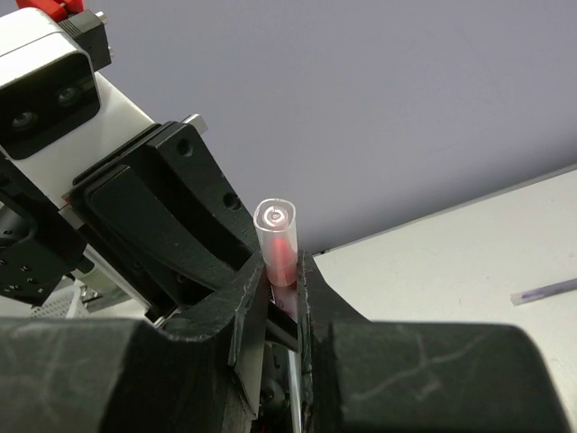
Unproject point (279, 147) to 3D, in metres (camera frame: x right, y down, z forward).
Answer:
(-0.026, -0.109, 0.575)

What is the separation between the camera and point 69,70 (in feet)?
0.41

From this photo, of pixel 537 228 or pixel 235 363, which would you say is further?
pixel 537 228

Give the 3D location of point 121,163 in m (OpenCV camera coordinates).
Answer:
(-0.075, -0.022, 0.151)

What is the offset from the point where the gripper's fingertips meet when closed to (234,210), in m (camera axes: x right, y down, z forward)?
(-0.024, -0.020, 0.019)

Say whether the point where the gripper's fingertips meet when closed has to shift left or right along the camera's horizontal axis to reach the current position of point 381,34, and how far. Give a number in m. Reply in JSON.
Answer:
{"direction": "right", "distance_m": 0.123}

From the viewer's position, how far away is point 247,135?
558 millimetres

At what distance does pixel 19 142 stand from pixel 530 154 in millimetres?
725

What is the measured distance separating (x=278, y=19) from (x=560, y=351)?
0.54 m

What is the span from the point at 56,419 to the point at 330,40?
52.1cm

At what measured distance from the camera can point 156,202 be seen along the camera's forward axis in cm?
15.1

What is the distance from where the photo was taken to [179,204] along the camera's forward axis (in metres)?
0.16

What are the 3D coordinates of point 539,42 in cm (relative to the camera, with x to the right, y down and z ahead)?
(35.2, -24.8, 50.6)

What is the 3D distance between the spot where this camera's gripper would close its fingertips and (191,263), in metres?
0.04

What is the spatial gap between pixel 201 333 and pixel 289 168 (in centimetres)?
54.4

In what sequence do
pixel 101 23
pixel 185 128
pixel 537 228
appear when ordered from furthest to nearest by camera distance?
pixel 537 228 → pixel 185 128 → pixel 101 23

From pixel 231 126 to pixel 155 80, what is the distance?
122 mm

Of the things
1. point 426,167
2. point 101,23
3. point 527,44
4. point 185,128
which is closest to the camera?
point 101,23

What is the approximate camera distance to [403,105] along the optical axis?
546 millimetres

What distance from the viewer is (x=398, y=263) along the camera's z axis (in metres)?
0.60

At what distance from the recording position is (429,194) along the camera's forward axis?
66.1 centimetres

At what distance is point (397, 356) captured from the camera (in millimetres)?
32

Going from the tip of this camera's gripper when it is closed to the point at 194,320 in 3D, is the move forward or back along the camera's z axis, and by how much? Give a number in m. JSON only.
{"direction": "back", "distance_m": 0.073}

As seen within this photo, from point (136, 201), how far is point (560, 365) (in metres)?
0.50

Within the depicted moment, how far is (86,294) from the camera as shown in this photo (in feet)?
2.68

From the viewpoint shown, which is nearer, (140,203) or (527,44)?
(140,203)

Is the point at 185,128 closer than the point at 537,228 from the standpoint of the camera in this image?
Yes
